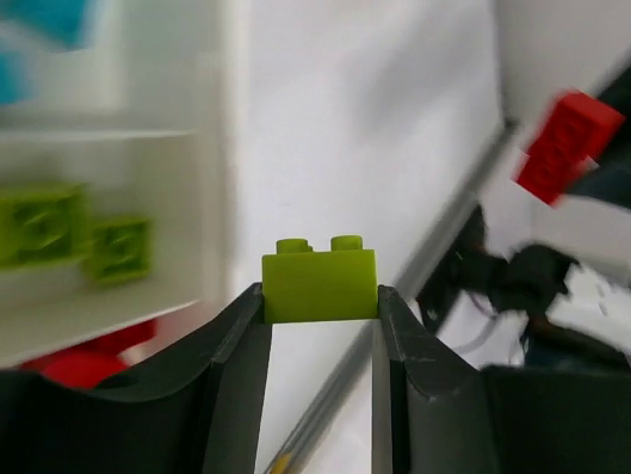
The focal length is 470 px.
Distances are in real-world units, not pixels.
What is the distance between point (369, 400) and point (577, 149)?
38.4 cm

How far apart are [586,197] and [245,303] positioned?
24.9 cm

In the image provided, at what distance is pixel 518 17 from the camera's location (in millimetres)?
645

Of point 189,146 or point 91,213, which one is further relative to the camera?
point 91,213

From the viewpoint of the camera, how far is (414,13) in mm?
463

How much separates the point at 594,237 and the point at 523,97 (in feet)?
1.005

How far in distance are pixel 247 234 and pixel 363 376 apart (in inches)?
9.86

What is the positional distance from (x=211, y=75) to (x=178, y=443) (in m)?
0.177

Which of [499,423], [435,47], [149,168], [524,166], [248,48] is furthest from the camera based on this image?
[435,47]

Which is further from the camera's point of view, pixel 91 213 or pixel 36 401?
pixel 91 213

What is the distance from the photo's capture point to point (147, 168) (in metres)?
0.255

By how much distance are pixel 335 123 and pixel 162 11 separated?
20.5 centimetres

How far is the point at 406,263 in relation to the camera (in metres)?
0.556

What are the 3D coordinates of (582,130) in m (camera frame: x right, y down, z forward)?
(0.149, -0.059, 0.254)

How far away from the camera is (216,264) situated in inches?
9.14

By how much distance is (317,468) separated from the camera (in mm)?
490

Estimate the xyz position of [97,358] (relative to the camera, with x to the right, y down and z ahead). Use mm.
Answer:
(-114, 64, 247)

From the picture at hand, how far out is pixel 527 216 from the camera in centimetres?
87.2

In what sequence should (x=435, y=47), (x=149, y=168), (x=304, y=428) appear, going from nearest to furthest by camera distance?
(x=149, y=168), (x=304, y=428), (x=435, y=47)

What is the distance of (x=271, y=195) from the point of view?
365mm

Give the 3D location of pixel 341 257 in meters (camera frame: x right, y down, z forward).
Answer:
(0.007, 0.006, 0.130)

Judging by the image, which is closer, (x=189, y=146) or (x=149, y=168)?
(x=189, y=146)

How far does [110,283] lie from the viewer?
261mm
